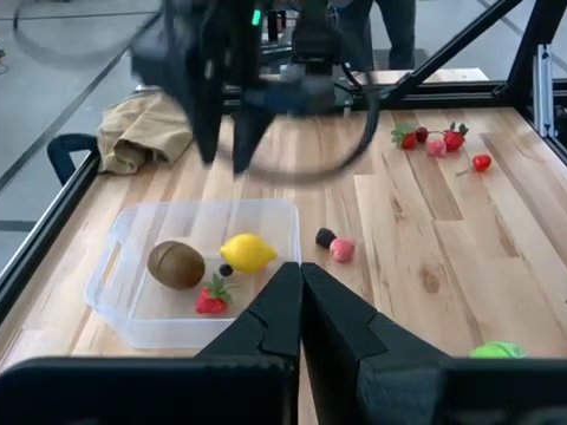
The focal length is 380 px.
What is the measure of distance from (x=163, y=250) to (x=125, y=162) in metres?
0.247

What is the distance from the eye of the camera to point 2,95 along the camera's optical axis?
2.947 meters

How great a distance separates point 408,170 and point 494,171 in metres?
0.126

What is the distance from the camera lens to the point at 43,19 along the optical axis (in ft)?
14.079

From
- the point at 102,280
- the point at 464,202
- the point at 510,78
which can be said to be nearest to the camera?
the point at 102,280

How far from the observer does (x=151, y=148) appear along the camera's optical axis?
23.49 inches

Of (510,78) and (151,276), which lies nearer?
(151,276)

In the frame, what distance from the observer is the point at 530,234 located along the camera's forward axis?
0.477 meters

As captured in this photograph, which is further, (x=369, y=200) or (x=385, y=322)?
(x=369, y=200)

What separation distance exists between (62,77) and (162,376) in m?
3.799

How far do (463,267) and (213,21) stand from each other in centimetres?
36.8

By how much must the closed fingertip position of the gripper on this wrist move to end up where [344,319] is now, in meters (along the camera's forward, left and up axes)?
(-0.039, -0.005, 0.000)

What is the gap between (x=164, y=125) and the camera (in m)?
0.661

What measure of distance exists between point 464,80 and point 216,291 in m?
0.684

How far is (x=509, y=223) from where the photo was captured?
493mm

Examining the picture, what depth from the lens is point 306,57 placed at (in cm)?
29.7

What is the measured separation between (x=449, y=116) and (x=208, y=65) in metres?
0.577

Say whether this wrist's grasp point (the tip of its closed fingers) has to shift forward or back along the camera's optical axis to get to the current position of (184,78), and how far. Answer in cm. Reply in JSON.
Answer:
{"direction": "forward", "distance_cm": 15.2}

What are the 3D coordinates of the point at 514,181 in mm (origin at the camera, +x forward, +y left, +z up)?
(559, -332, 45)

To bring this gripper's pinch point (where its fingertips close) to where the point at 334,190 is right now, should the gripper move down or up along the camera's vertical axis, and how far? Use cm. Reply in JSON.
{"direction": "up", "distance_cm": 5.1}

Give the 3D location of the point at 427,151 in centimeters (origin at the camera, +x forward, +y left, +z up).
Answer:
(62.3, -23.0, 9.8)

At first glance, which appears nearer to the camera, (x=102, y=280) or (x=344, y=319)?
(x=344, y=319)

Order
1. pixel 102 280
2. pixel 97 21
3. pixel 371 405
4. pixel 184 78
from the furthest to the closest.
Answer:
pixel 97 21 > pixel 102 280 > pixel 184 78 > pixel 371 405

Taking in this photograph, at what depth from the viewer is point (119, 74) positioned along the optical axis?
3133 millimetres

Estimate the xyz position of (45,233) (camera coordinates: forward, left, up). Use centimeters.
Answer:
(47.9, 30.7, -2.7)

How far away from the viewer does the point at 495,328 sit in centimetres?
38.3

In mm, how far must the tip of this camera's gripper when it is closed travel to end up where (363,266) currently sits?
349
